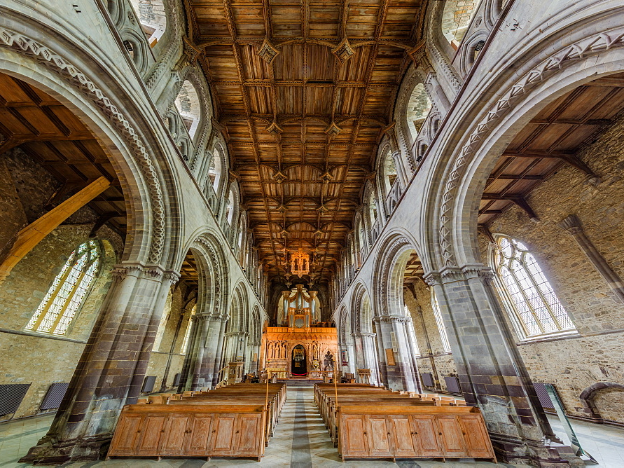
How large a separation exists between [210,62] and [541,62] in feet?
30.1

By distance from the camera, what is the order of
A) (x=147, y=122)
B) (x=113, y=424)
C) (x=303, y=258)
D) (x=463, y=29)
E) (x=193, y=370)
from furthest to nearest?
(x=303, y=258) > (x=193, y=370) > (x=463, y=29) > (x=147, y=122) > (x=113, y=424)

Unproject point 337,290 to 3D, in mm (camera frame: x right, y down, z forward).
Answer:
(1895, 4466, 20195)

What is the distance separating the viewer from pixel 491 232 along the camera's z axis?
32.0 ft

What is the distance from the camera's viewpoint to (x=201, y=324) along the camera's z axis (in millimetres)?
9497

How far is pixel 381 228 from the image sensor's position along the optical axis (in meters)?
10.5

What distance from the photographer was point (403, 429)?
3.80 metres

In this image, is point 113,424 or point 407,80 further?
point 407,80

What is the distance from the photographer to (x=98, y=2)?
13.9 ft

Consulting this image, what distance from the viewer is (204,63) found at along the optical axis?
8.53 metres

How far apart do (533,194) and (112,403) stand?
12.0 metres

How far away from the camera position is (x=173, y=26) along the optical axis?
691 centimetres

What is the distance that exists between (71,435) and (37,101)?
6369mm

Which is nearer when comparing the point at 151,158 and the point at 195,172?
the point at 151,158

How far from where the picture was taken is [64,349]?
8.22 m

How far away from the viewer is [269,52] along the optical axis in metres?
8.14

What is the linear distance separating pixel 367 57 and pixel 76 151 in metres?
9.33

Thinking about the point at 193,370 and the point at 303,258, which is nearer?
the point at 193,370

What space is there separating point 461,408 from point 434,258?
316cm

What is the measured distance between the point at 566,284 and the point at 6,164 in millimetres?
15278

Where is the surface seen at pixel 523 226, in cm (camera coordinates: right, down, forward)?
(690, -24, 867)

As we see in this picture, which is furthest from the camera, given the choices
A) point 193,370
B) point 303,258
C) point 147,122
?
point 303,258

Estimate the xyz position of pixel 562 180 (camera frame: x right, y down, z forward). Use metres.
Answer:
(7.04, -1.51, 7.53)
